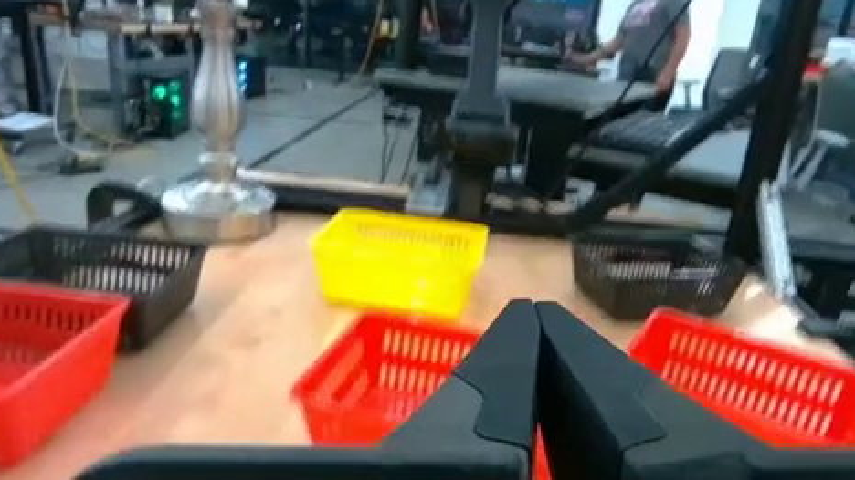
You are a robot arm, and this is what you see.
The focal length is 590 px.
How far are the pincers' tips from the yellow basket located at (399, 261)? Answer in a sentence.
Distance from the claw tips to the yellow basket located at (399, 261) is estimated at 40.0 cm.
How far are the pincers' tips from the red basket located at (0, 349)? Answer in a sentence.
Distance from the claw tips to the red basket located at (0, 349) is estimated at 43.3 cm.
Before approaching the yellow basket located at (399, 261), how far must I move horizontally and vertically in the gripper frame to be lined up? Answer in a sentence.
The sideways and vertical offset from the gripper's axis to the yellow basket located at (399, 261) is 7.5 cm to the left and 14.1 cm down.
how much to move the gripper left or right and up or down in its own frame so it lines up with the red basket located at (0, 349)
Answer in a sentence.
In the gripper's own frame, pointing the fingers straight at the red basket located at (0, 349) calls for a shift of 32.6 cm to the left and 15.2 cm down.
